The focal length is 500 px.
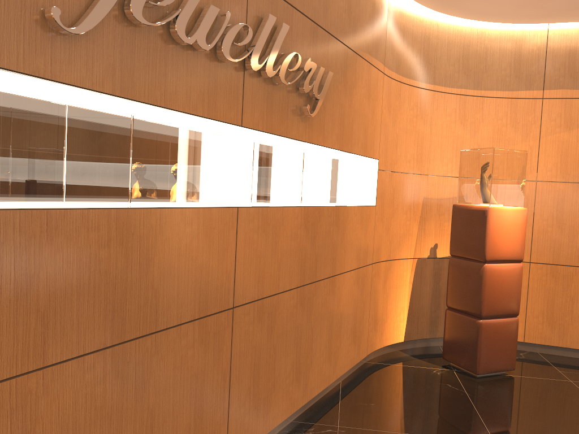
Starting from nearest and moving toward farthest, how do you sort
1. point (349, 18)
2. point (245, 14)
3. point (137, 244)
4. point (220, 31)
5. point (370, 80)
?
1. point (137, 244)
2. point (220, 31)
3. point (245, 14)
4. point (349, 18)
5. point (370, 80)

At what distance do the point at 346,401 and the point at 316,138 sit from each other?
6.42 feet

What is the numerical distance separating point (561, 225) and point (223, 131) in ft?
13.4

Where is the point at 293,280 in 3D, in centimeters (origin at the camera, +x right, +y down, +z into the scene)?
(2, 39, 311)

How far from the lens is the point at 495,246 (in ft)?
14.1

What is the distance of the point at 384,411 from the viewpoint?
359 cm

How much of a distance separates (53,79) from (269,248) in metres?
1.53

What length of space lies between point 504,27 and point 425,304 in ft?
9.57

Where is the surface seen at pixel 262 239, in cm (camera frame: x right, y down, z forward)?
(-15, 13, 276)

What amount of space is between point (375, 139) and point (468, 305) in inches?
65.9

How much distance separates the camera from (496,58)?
509 centimetres

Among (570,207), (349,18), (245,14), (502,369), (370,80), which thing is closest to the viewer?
(245,14)

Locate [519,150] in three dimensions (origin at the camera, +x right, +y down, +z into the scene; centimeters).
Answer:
(201, -58, 438)

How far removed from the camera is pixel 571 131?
4976 millimetres

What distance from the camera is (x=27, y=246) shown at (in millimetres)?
1538

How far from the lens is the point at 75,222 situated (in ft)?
5.53

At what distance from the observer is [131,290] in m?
1.93

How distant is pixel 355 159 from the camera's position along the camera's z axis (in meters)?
3.92

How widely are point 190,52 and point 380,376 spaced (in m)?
3.21

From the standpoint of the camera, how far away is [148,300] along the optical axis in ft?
6.62

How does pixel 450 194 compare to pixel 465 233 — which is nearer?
pixel 465 233

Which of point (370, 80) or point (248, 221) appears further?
point (370, 80)

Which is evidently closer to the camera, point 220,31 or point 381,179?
point 220,31
